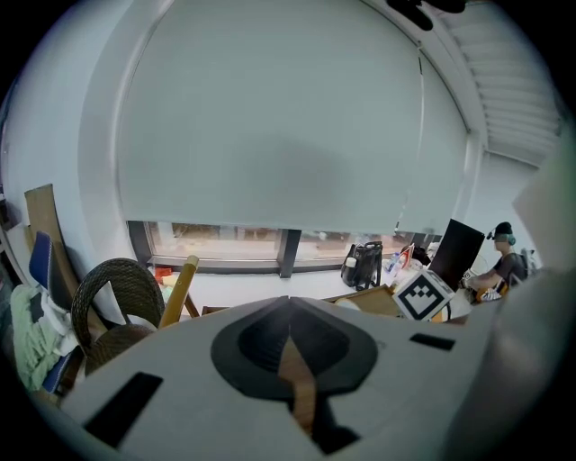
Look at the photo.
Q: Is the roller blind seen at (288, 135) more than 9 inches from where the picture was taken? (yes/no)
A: Yes.
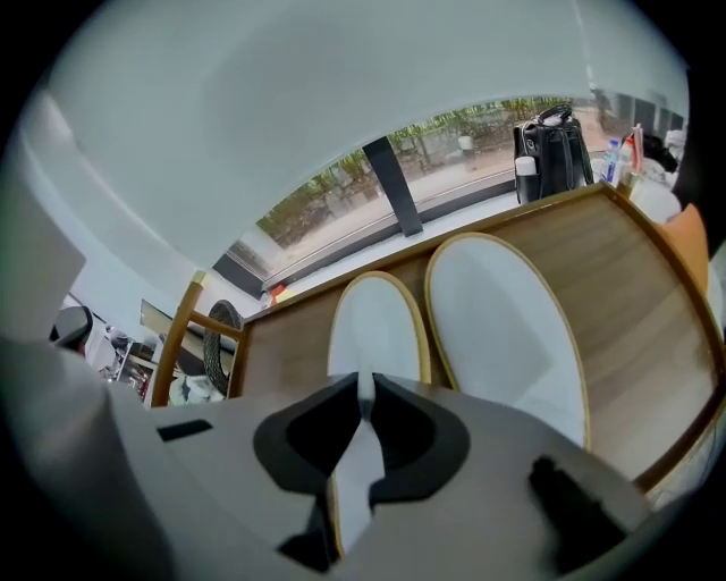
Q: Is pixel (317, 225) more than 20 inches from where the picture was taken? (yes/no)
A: Yes.
